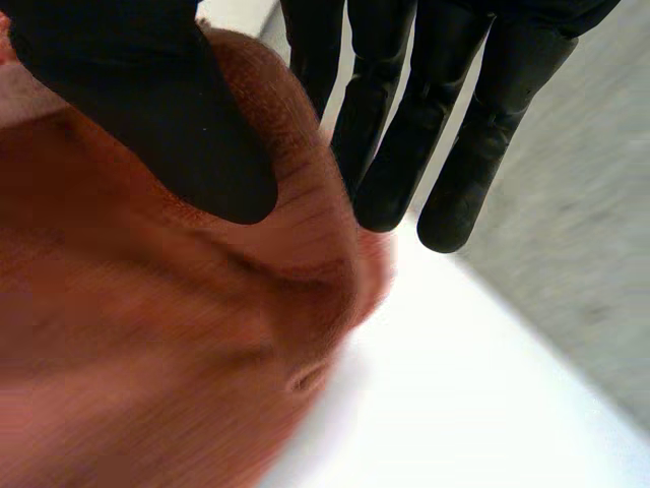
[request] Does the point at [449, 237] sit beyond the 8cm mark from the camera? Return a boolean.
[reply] true
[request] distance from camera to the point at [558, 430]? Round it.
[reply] Measured from the camera, the point at [558, 430] is 38cm away.
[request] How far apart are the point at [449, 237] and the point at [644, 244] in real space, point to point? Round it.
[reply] The actual distance between the point at [449, 237] and the point at [644, 244] is close to 50cm.
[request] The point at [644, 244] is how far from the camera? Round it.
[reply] The point at [644, 244] appears at a camera distance of 47cm.
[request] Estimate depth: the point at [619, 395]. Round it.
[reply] In camera coordinates, the point at [619, 395] has a depth of 49cm.
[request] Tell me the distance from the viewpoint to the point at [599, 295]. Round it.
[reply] The point at [599, 295] sits 50cm from the camera.
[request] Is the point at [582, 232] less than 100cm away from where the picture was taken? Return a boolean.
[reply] true
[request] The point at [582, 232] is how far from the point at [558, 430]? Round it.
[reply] The vector from the point at [558, 430] to the point at [582, 232] has a length of 26cm.
